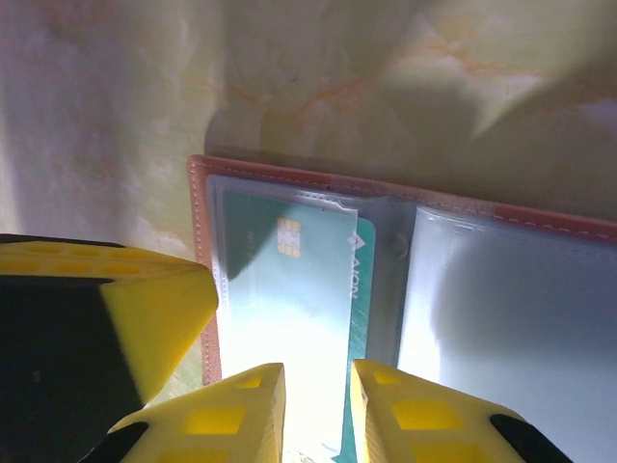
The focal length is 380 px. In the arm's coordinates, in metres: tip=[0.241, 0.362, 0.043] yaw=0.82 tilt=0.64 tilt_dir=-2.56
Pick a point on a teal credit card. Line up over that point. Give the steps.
Teal credit card: at (288, 280)
Spot straight below the gripper: (358, 341)
Gap right in the image ≈ -0.025 m
Gap up in the image ≈ 0.014 m
Image right, in the arm's axes = (cos(yaw), sin(yaw)) = (cos(0.82), sin(0.82)) = (0.682, 0.731)
Image up, in the arm's axes = (-sin(yaw), cos(yaw)) = (-0.731, 0.682)
Move = gap right × image right + gap up × image up = -0.025 × (0.682, 0.731) + 0.014 × (-0.731, 0.682) = (-0.027, -0.009) m
New position = tip + move = (0.241, 0.362) + (-0.027, -0.009) = (0.214, 0.353) m
Length of the move = √((-0.027)² + (-0.009)²) = 0.028 m
Lined up already (within 0.02 m)? 0.028 ≥ 0.02, so no
